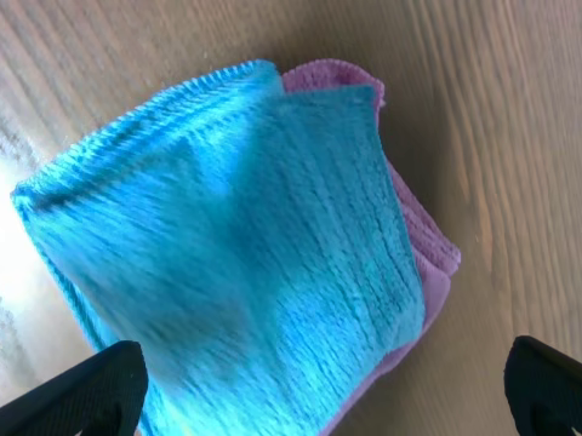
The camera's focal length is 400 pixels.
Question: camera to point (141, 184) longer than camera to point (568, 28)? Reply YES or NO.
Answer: NO

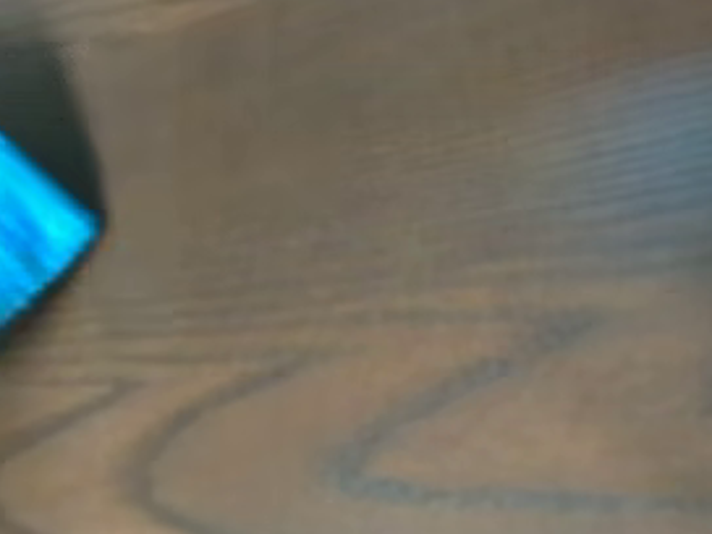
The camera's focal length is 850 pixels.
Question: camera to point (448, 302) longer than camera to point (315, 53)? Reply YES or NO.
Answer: NO

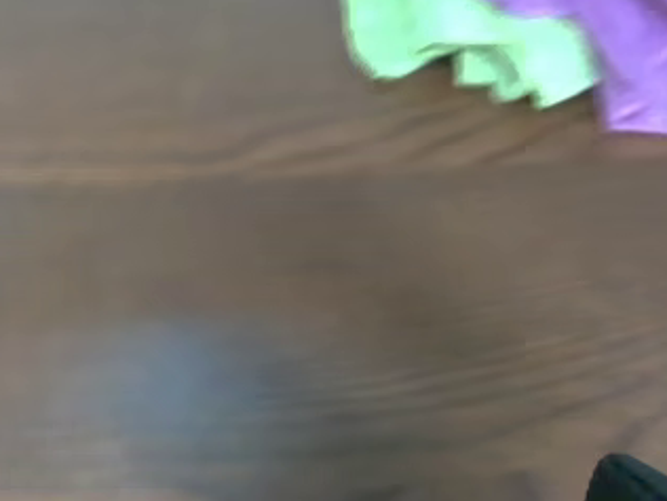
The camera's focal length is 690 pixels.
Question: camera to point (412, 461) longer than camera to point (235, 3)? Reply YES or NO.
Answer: NO

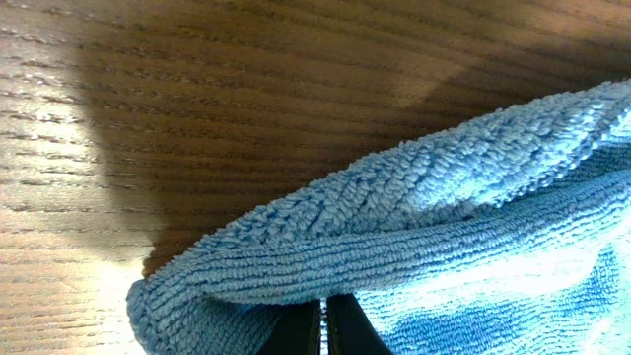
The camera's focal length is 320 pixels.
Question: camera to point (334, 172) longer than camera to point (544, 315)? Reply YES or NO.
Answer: NO

